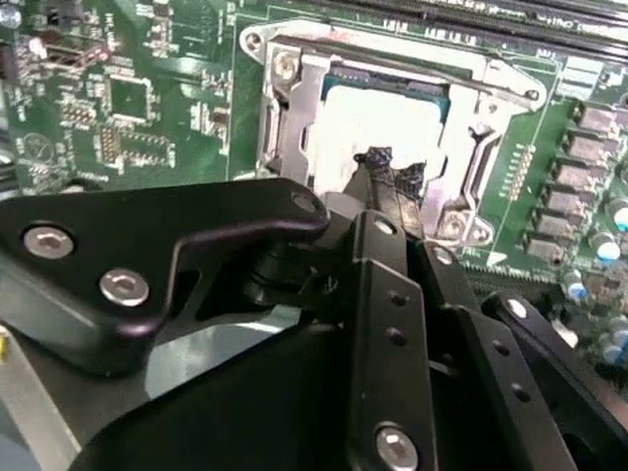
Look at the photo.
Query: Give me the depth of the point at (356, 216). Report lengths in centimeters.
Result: 12.2 cm
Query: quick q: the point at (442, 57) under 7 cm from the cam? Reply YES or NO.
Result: NO
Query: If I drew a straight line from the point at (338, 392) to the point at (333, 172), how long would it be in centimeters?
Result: 12.7 cm
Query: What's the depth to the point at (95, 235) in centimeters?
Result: 8.0 cm
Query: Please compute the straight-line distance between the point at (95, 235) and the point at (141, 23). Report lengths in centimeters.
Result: 12.8 cm
